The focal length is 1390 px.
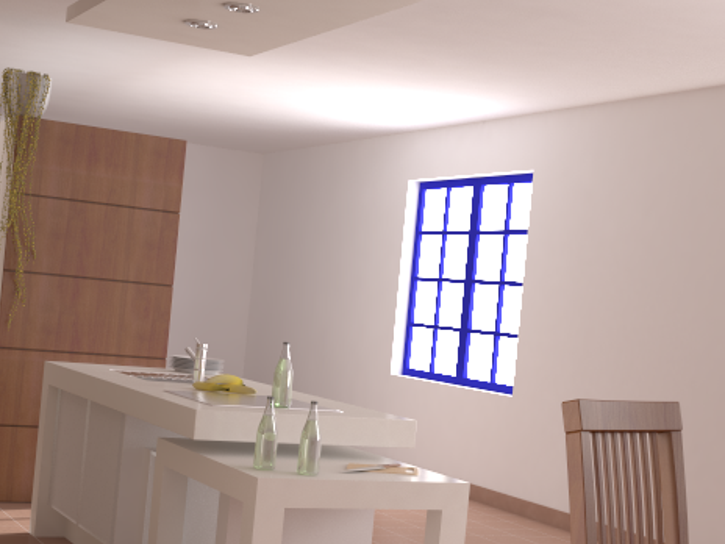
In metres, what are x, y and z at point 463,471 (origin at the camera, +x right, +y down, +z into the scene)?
(0.67, 1.32, 9.10)

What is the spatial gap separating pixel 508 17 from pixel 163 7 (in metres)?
1.47

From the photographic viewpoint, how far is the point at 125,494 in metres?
5.52

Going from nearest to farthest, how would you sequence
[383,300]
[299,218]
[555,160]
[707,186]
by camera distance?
[707,186], [555,160], [383,300], [299,218]

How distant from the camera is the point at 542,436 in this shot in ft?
27.2

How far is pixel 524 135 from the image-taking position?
882 cm

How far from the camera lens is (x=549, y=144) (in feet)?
28.0

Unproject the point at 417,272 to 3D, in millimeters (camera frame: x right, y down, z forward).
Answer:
(412, 7, 10211)

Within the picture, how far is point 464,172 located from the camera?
373 inches

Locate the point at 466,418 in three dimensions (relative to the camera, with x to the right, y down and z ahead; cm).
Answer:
(69, 97, 913)

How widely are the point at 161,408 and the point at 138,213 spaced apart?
285cm

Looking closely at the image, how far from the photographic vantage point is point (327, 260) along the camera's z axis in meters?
11.4

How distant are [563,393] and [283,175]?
497 cm

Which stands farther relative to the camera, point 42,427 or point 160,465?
point 42,427

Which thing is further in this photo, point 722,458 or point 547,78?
point 547,78

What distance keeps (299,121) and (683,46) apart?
450 centimetres

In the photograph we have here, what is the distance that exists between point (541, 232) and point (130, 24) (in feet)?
10.3

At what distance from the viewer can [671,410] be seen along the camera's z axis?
259 cm

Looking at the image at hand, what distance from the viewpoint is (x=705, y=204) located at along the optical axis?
23.4 feet

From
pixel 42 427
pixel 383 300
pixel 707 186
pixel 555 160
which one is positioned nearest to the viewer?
pixel 42 427

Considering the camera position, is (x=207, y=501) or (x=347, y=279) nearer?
(x=207, y=501)

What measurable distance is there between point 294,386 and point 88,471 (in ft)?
19.5

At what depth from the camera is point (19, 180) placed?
7.34m
